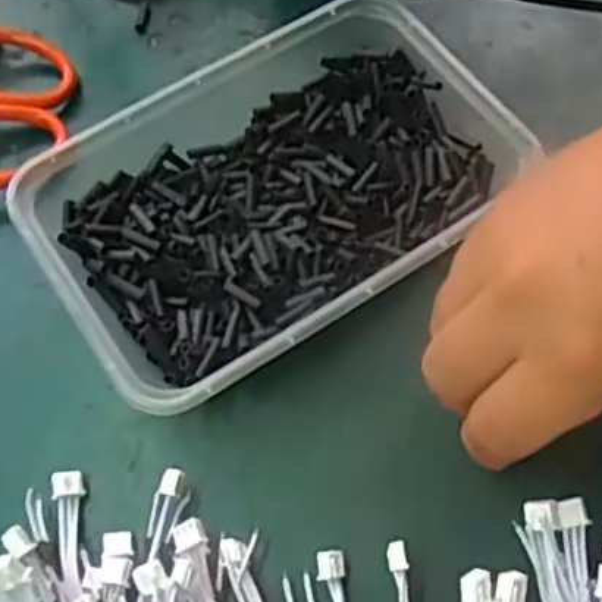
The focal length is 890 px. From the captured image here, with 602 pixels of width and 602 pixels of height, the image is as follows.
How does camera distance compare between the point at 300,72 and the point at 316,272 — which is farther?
the point at 300,72

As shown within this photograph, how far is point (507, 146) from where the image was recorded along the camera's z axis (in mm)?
316

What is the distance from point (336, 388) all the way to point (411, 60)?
128 mm

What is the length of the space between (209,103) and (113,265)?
0.073m

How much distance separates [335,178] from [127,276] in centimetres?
8.7

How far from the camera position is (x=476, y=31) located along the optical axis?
38.0 centimetres

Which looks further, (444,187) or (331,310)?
(444,187)

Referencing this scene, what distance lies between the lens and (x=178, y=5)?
0.401m

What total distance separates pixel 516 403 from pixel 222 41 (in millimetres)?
224

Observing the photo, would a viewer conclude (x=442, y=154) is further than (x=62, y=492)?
Yes

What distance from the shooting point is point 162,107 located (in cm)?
33.2

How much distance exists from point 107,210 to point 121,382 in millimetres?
77

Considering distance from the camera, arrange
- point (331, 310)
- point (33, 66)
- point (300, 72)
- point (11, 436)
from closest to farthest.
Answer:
point (331, 310)
point (11, 436)
point (300, 72)
point (33, 66)

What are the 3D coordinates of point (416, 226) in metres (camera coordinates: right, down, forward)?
(0.042, -0.027, 0.324)

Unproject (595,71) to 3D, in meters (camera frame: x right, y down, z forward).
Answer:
(0.125, -0.098, 0.370)

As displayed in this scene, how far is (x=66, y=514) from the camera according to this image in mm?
293

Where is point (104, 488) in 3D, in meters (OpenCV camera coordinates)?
(-0.066, 0.063, 0.303)

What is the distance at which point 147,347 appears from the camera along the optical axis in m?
0.308

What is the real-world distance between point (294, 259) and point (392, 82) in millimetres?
84

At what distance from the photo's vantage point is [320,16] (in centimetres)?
34.4

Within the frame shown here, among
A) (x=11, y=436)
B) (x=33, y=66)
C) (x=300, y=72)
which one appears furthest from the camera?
(x=33, y=66)

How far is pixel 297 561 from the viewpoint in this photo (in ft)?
0.922

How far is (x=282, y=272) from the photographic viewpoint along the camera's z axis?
12.18 inches
